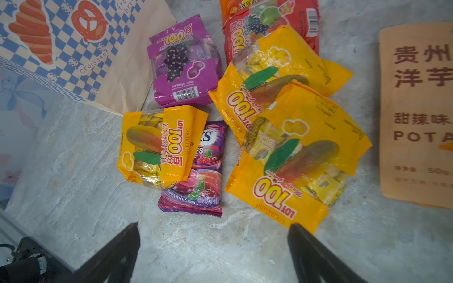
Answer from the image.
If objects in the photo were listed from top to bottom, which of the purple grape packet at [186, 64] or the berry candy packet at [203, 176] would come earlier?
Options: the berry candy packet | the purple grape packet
the purple grape packet

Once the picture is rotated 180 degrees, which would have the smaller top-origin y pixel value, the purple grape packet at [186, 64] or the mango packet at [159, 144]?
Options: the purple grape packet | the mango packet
the mango packet

